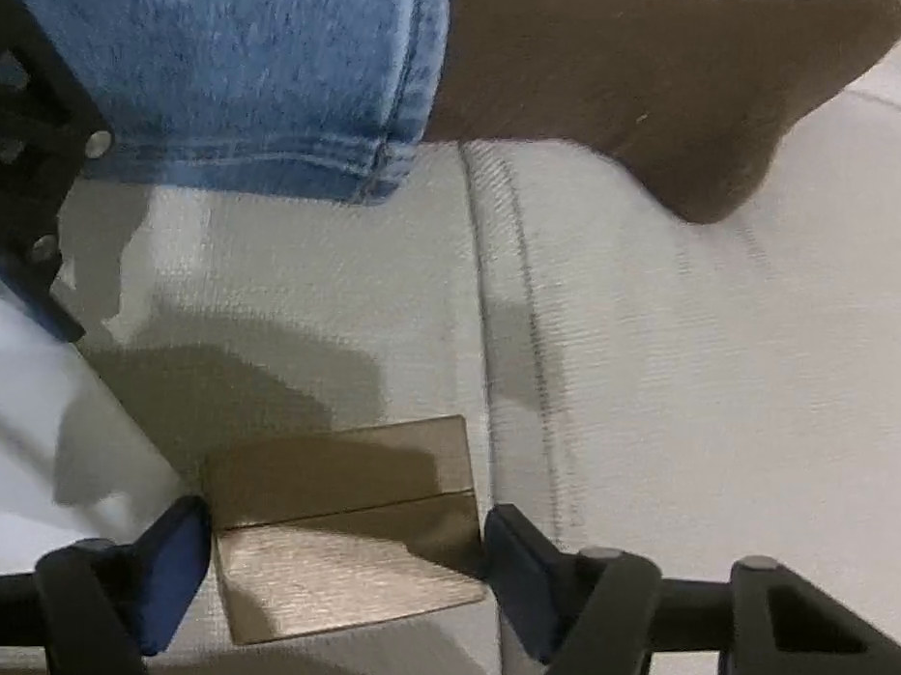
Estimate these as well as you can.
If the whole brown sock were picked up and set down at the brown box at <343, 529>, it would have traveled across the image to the left.
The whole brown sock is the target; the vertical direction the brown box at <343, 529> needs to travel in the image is up.
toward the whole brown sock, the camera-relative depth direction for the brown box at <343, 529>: farther
